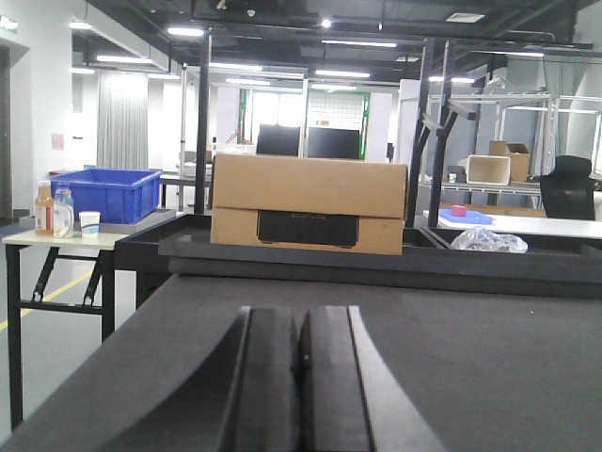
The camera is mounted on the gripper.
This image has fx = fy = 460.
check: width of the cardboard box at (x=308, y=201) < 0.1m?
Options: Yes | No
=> No
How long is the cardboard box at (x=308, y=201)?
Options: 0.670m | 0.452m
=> 0.452m
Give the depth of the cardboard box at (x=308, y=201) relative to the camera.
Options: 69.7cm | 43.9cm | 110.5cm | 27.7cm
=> 110.5cm
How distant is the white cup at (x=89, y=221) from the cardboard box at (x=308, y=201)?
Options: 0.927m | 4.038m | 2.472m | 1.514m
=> 0.927m
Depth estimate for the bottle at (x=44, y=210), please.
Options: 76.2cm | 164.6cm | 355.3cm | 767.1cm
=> 164.6cm
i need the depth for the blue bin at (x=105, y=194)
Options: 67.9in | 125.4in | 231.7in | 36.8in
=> 67.9in
